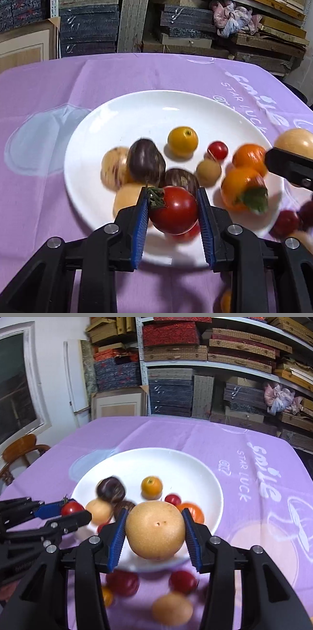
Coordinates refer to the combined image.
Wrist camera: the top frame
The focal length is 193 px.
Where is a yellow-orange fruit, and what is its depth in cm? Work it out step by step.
Position in the image: (182, 141)
Opposite edges: (167, 142), (198, 142)
Size in pixels = 198 - 167 = 31 px
True size ≈ 3.6 cm
Depth = focal length × true size / size in pixels = 193 × 3.6 / 31 = 22.4 cm
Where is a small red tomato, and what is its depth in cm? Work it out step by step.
Position in the image: (217, 150)
Opposite edges: (210, 143), (225, 157)
Size in pixels = √((225 - 210)² + (157 - 143)²) = 21 px
True size ≈ 2.5 cm
Depth = focal length × true size / size in pixels = 193 × 2.5 / 21 = 23.0 cm
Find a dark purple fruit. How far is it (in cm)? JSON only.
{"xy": [146, 162], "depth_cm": 16.7}
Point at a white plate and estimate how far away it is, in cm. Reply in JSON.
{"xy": [141, 108], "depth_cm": 28.3}
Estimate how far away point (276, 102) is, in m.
0.436
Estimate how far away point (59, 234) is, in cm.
15.1
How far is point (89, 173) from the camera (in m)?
0.193
